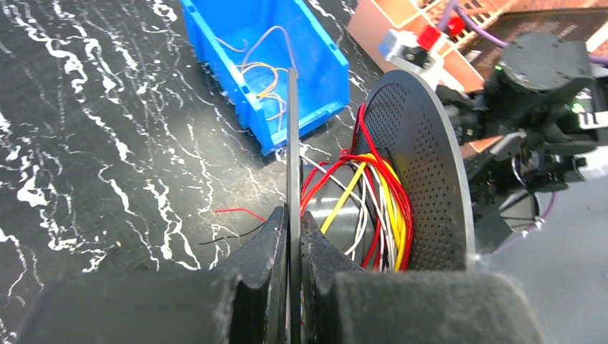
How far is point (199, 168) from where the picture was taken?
463 millimetres
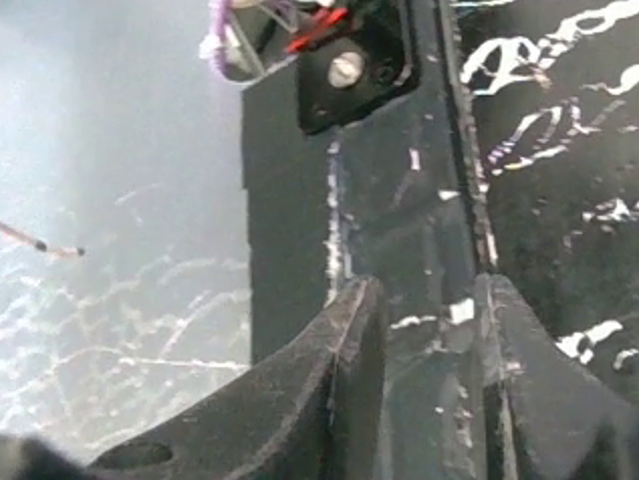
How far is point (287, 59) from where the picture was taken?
473 millimetres
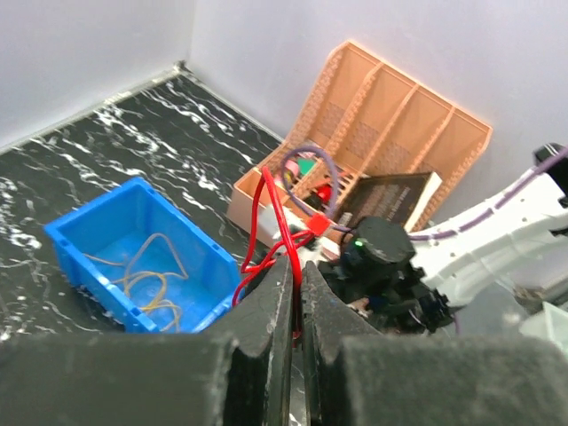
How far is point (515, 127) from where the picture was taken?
671 millimetres
